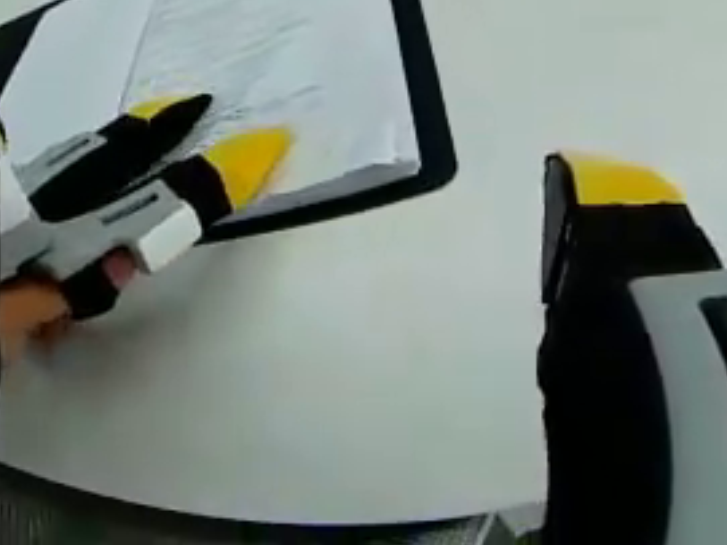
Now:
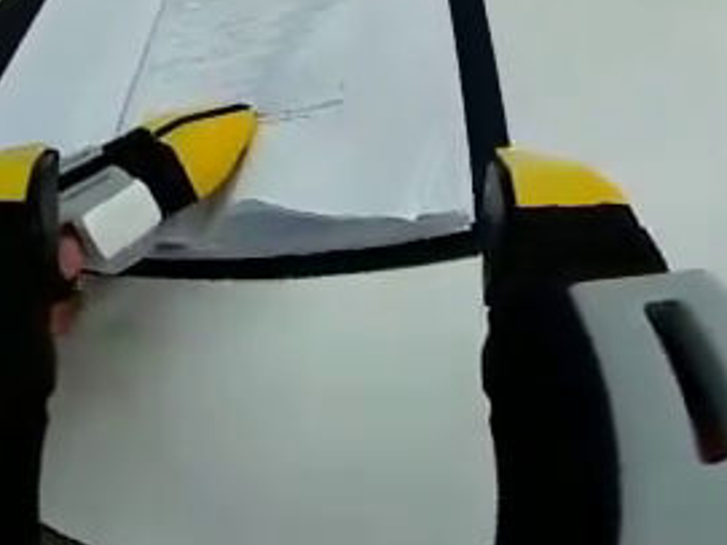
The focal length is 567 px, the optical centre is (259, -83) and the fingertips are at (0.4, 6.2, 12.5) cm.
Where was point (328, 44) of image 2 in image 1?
[294, 54]
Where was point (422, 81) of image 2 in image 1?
[375, 84]
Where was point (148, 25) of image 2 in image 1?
[133, 49]
